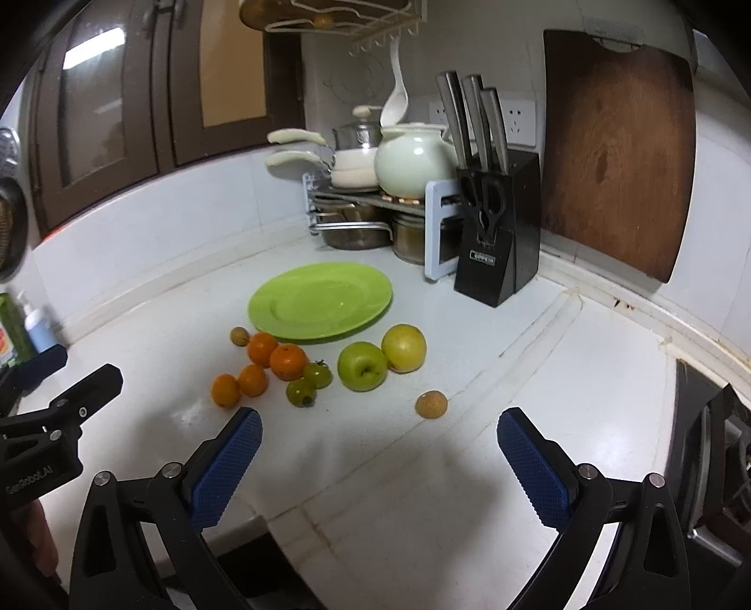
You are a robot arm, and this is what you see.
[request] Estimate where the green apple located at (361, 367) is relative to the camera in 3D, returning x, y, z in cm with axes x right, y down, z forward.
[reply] -1.8, 4.3, 27.3
